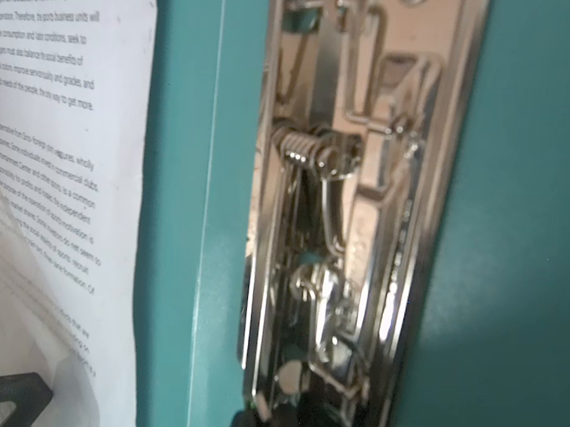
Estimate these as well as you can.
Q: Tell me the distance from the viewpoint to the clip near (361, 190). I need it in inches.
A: About 2.9 in.
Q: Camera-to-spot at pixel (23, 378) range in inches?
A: About 7.1 in.
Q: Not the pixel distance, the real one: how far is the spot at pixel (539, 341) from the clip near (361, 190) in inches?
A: About 1.3 in.
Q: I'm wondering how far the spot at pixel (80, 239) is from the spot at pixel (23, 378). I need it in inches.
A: About 3.2 in.
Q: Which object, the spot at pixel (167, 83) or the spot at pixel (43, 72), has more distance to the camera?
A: The spot at pixel (43, 72).
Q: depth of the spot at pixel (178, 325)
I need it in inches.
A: About 4.7 in.
